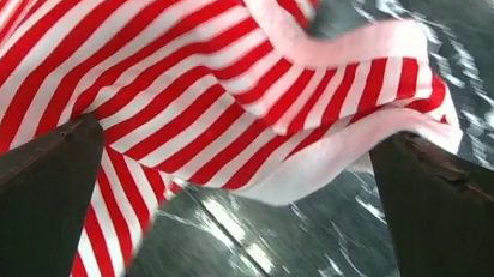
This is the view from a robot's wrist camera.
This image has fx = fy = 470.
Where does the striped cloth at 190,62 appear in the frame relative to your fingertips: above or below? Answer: Above.
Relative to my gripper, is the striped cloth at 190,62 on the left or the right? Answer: Left.
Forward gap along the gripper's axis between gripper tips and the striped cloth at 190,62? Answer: 2.7 cm.
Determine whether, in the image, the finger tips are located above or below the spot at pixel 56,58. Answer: Below.
